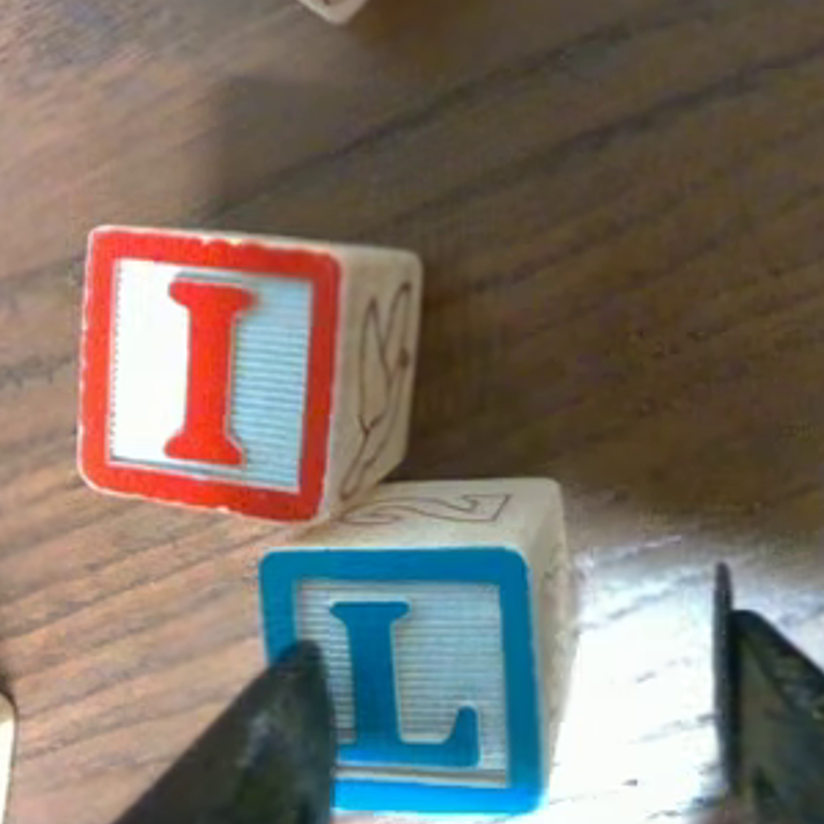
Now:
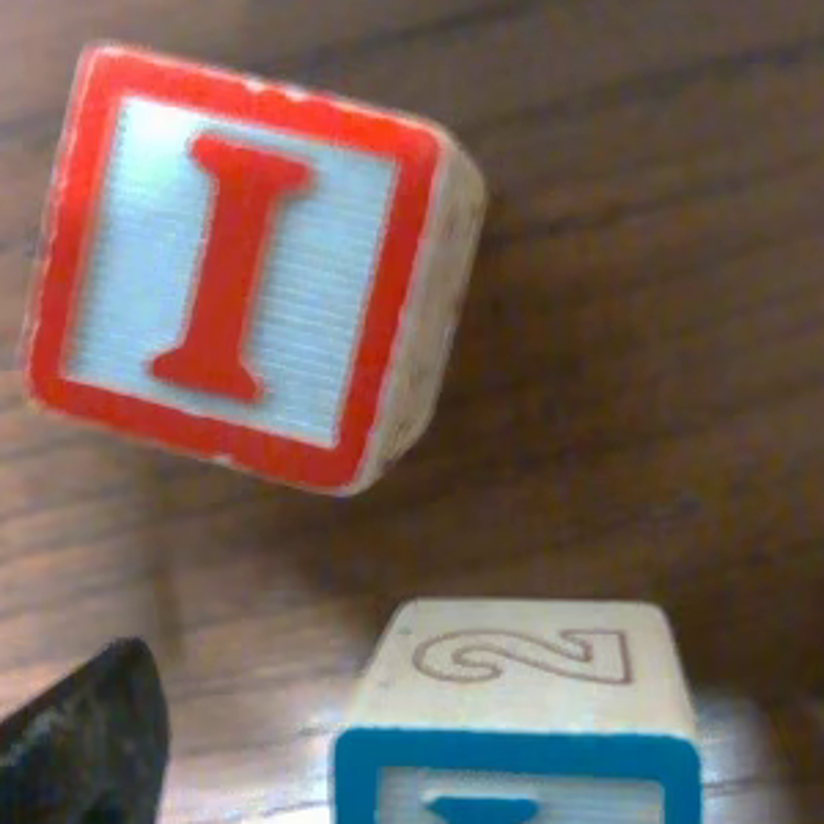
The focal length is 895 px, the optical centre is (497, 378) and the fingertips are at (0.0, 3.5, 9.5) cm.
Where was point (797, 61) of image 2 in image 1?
[653, 124]
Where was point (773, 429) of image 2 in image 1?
[678, 426]
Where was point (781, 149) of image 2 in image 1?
[651, 197]
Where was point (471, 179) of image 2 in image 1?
[390, 269]
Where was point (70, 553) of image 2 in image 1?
[150, 587]
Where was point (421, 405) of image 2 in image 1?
[385, 442]
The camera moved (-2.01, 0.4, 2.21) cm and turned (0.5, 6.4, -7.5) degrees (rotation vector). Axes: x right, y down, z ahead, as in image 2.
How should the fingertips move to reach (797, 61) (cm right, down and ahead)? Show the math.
Same point in image 1: (653, 124)
Lens distortion: small
Without the rotation = (653, 124) rotated by (-0.5, -6.4, 7.5) degrees = (582, 152)
Parallax in x = 582 - 797 = -215 px
Pixels from centre = 582 - 497 = 85 px
Depth = (focal length × move right - pixels from centre × move ahead) / parallax = (895 × (-2.01) - 85 × 2.21) / (-215) = (-1798.95 - 187.85) / (-215) = -1986.8 / (-215) = 9.2 cm
Right of the camera = (x - centre x) × depth / focal length = (797 - 497) × 9.2 / 895 = 3.1 cm
Down from the camera = (y - centre y) × depth / focal length = (61 - 378) × 9.2 / 895 = -3.3 cm
From the fingertips = (right, down, depth) - fingertips = (3.1, -3.3, 9.2) - (0.0, 3.5, 9.5) = (3.1, -6.8, -0.3) cm
Would closing now pinch that exact spot? no
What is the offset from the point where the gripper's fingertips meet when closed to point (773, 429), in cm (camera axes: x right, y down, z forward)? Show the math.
Same point in image 1: (678, 426)
Lens distortion: small
Without the rotation = (678, 426) rotated by (-0.5, -6.4, 7.5) degrees = (568, 449)
Parallax in x = 568 - 773 = -205 px
Pixels from centre = 568 - 497 = 71 px
Depth = (focal length × move right - pixels from centre × move ahead) / parallax = (895 × (-2.01) - 71 × 2.21) / (-205) = (-1798.95 - 156.91) / (-205) = -1955.86 / (-205) = 9.5 cm
Right of the camera = (x - centre x) × depth / focal length = (773 - 497) × 9.5 / 895 = 2.9 cm
Down from the camera = (y - centre y) × depth / focal length = (429 - 378) × 9.5 / 895 = 0.5 cm
From the fingertips = (right, down, depth) - fingertips = (2.9, 0.5, 9.5) - (0.0, 3.5, 9.5) = (2.9, -3.0, 0.0) cm
Would closing now pinch that exact spot? no
